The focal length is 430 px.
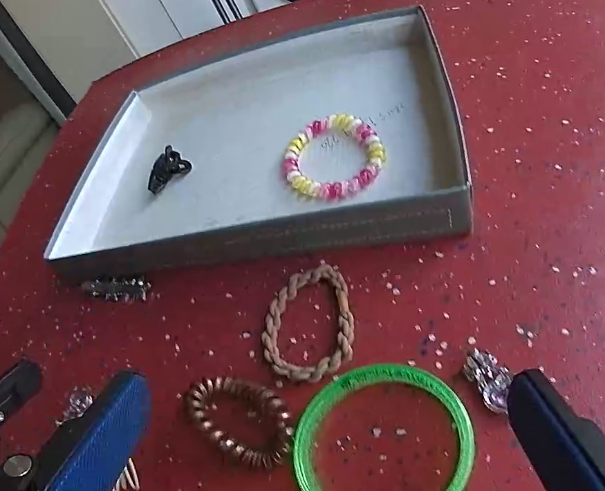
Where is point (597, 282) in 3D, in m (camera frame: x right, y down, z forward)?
(0.139, 0.017, 0.166)

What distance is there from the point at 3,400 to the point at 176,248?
0.130 meters

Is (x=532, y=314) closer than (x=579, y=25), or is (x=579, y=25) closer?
(x=532, y=314)

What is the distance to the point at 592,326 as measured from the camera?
0.157 metres

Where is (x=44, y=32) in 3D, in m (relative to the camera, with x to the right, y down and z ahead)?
(-0.682, -0.557, 0.862)

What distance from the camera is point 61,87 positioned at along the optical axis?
1.014 metres

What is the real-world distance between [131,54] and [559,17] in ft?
3.230

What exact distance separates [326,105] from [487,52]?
0.137 meters

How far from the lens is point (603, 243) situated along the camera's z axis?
175 millimetres

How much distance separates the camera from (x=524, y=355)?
6.43 inches

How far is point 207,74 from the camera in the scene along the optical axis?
1.217 ft

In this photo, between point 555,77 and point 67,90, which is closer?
point 555,77

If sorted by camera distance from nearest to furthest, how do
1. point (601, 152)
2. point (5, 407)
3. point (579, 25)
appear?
point (5, 407), point (601, 152), point (579, 25)

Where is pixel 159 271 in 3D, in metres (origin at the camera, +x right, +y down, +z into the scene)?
(-0.096, 0.017, 0.274)

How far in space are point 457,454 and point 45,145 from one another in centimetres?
132.8

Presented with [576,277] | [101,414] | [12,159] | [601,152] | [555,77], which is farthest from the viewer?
[12,159]

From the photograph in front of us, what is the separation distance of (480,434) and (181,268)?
0.647 ft

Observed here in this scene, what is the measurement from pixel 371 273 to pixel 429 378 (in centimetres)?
6.4

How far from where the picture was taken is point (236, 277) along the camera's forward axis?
24.7 centimetres

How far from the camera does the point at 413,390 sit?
6.86 inches

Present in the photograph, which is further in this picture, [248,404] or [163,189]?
[163,189]

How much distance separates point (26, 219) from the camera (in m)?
0.411

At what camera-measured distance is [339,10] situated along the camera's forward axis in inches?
16.36
